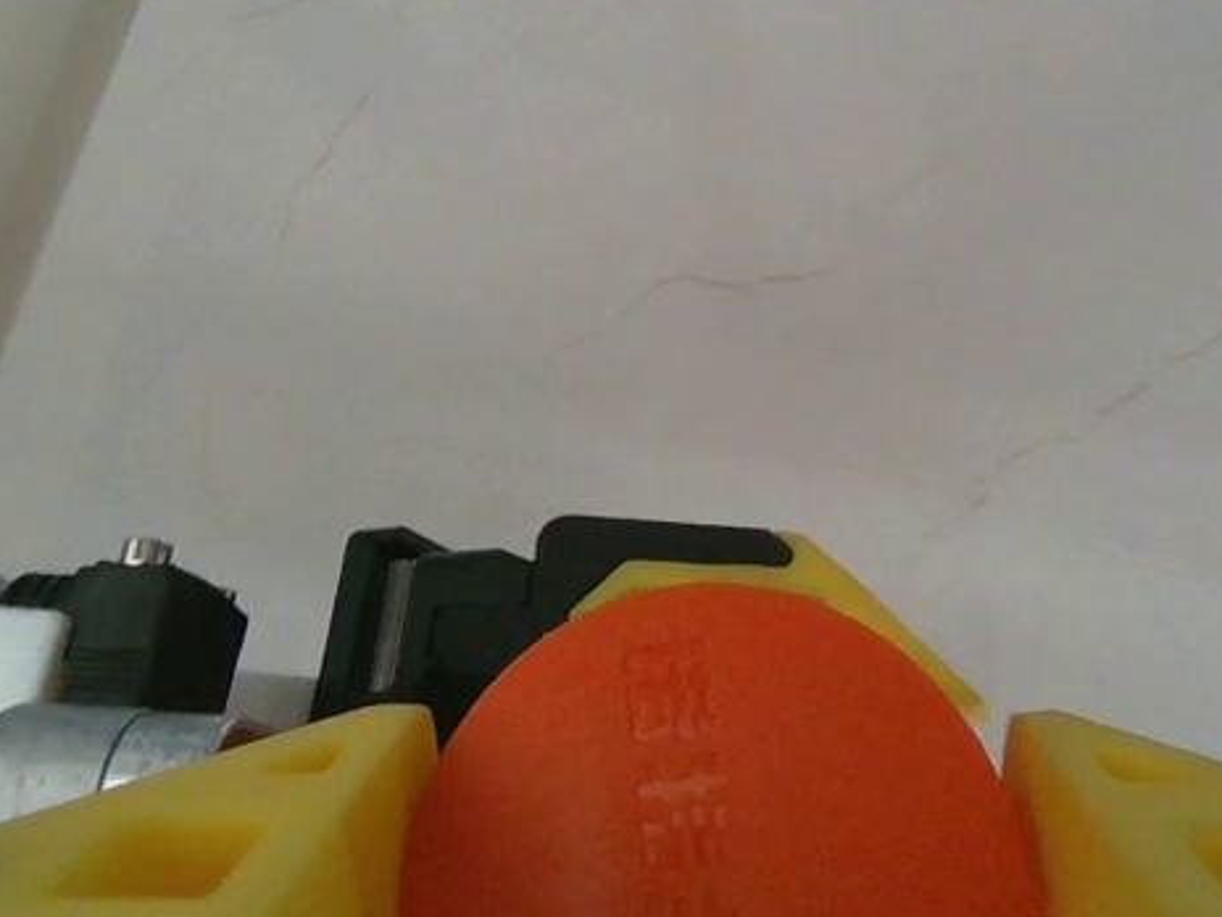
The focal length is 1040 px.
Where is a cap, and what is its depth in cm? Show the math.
Pixel: (659, 891)
Edge pixels: (422, 802), (1012, 802)
Span in the image = 1012 - 422 = 590 px
True span ~ 4.7 cm
Depth = focal length * true span / span in the image = 1040 * 4.7 / 590 = 8.3 cm
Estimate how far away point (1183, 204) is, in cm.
36.3
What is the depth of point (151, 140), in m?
0.58
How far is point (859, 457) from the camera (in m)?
0.39
